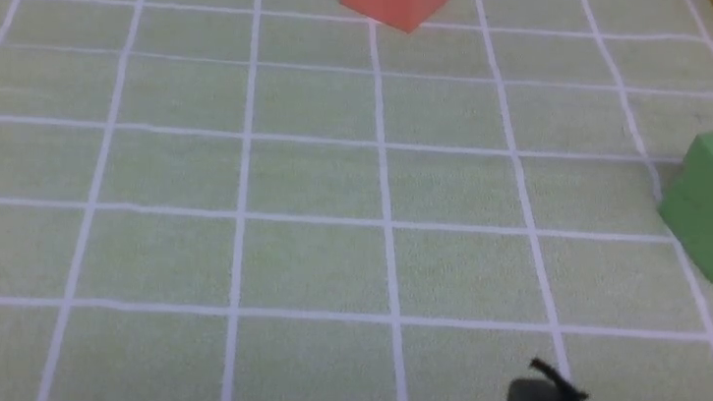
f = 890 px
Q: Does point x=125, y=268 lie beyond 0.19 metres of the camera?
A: yes
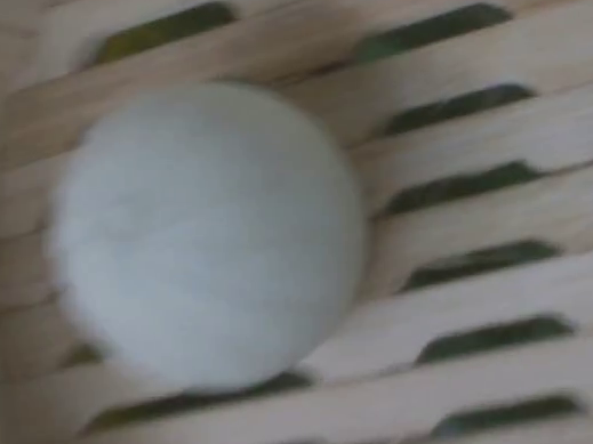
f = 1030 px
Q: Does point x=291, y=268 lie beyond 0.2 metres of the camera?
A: no
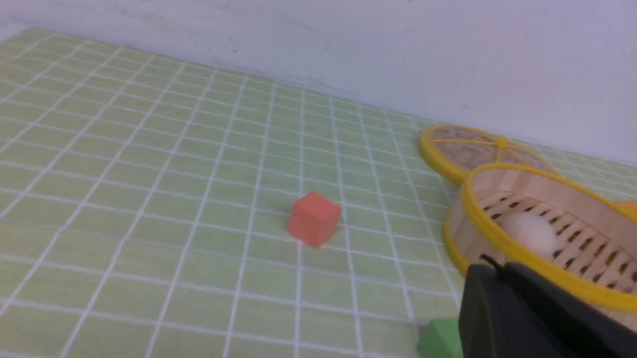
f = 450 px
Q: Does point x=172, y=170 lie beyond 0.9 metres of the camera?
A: no
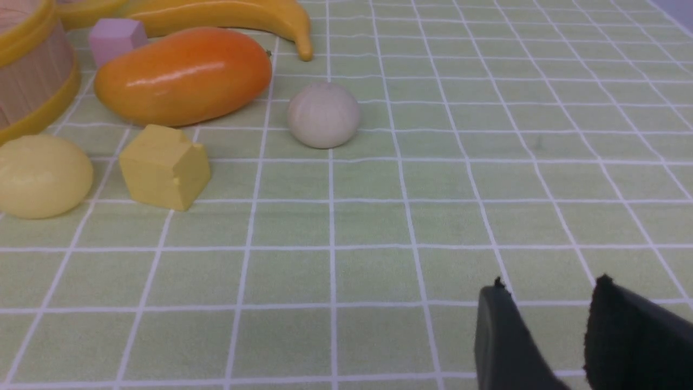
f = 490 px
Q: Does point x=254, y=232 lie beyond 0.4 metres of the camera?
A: no
